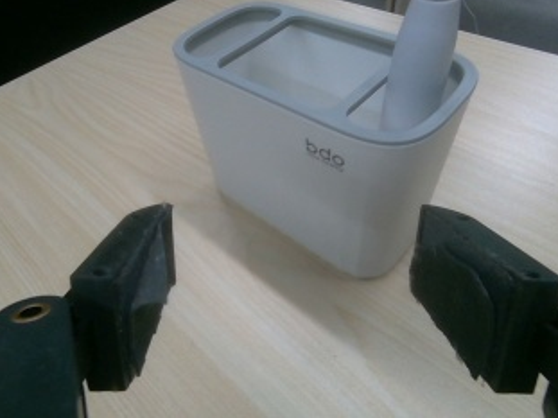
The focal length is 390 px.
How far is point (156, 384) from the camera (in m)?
0.208
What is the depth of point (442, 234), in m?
0.088
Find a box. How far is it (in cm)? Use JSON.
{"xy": [309, 156], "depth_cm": 18.0}
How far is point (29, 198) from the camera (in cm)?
31.2
